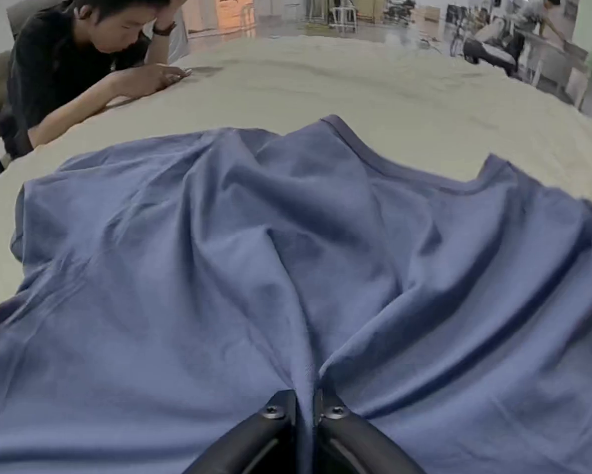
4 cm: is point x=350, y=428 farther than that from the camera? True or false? True.
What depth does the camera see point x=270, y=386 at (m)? 0.100 m.
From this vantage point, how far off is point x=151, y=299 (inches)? 5.2 in.
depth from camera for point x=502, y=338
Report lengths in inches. 4.1 in.
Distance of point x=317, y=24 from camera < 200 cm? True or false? False.
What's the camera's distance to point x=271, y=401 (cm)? 8.7 cm.
